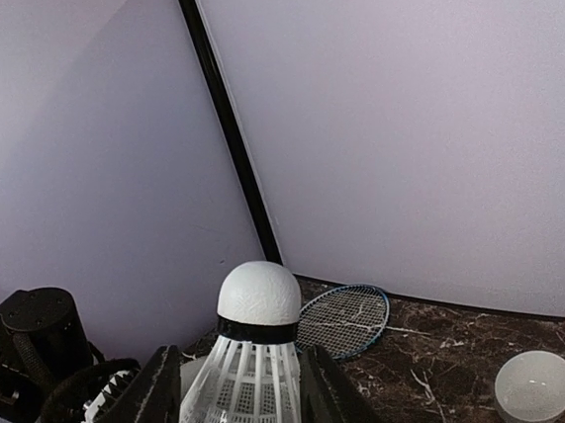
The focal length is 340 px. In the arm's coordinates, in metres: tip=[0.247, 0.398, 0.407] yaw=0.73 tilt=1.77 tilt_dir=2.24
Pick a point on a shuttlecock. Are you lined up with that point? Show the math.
Shuttlecock: at (258, 299)
Spot straight below the gripper: (240, 361)
Gap right in the picture ~ 0.010 m
Gap up in the picture ~ 0.007 m
Picture right, in the arm's axes = (cos(yaw), sin(yaw)) = (cos(0.73), sin(0.73)) = (0.745, 0.667)
Picture up, in the arm's axes = (-sin(yaw), cos(yaw)) = (-0.667, 0.745)
Move = gap right * picture right + gap up * picture up = 0.010 * (0.745, 0.667) + 0.007 * (-0.667, 0.745) = (0.003, 0.012) m
New position = tip + move = (0.247, 0.398) + (0.003, 0.012) = (0.250, 0.410) m
Length of the move = sqrt(0.003**2 + 0.012**2) = 0.012 m
Lined up (within 0.02 m)? 0.012 < 0.02, so yes
